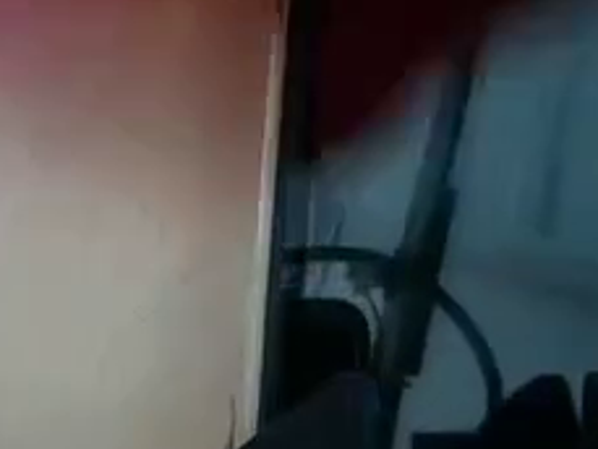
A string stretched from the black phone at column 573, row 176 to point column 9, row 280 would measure 8 centimetres.
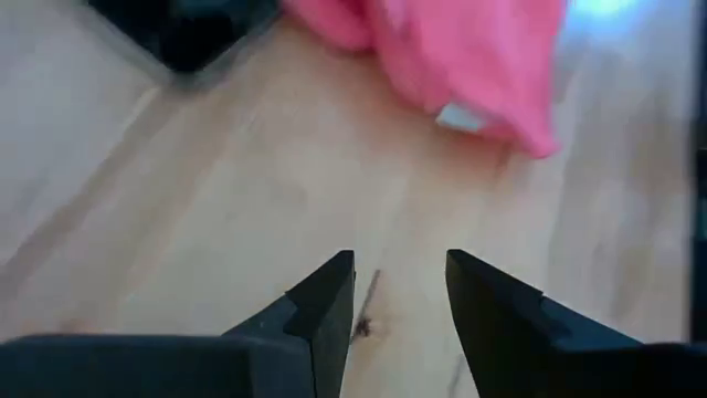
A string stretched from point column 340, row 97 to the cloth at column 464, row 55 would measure 8 centimetres.
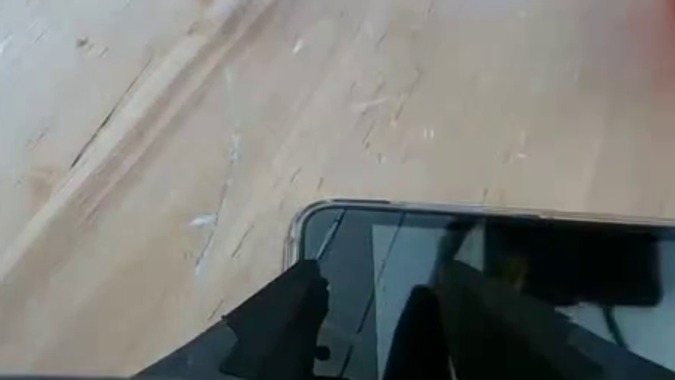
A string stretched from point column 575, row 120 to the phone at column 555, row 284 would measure 5 centimetres.
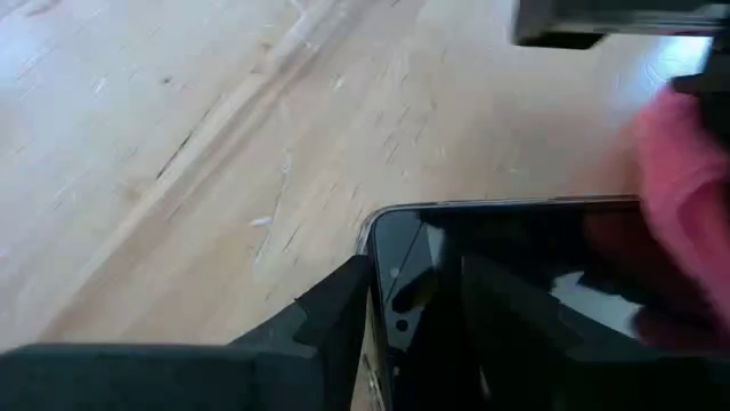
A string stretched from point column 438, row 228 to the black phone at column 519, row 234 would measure 3 centimetres.
